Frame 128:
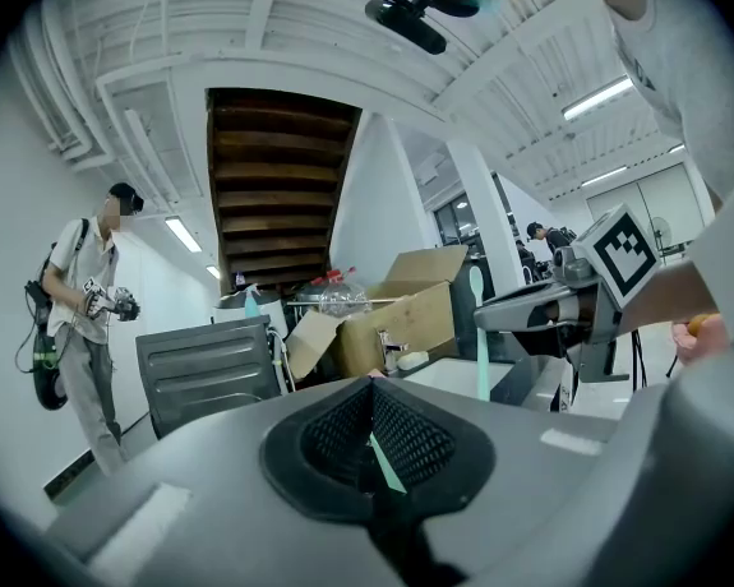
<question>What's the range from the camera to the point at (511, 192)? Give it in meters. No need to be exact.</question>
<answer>4.6 m, roughly.</answer>
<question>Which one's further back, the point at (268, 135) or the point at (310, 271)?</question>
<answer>the point at (310, 271)</answer>
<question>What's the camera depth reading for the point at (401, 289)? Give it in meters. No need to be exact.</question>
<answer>Around 1.1 m.</answer>
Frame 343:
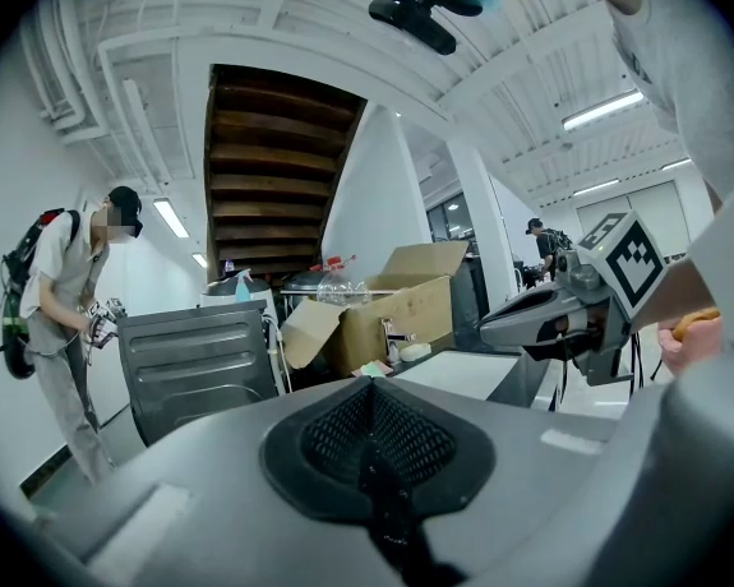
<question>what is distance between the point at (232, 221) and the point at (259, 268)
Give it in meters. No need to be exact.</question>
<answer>Approximately 0.6 m.</answer>
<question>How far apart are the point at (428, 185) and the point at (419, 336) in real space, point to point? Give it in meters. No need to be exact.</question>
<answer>~6.1 m</answer>
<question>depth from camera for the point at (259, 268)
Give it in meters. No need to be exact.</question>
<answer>Looks like 2.1 m.</answer>
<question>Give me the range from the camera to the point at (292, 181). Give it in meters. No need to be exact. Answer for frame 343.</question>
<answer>That's 1.6 m.</answer>
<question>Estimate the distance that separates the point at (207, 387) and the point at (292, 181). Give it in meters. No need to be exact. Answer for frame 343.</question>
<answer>They're about 1.8 m apart.</answer>
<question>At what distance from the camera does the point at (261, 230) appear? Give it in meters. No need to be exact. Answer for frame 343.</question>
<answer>Around 1.8 m.</answer>
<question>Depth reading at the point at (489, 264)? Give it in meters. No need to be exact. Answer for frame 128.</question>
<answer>I'd say 1.6 m.</answer>
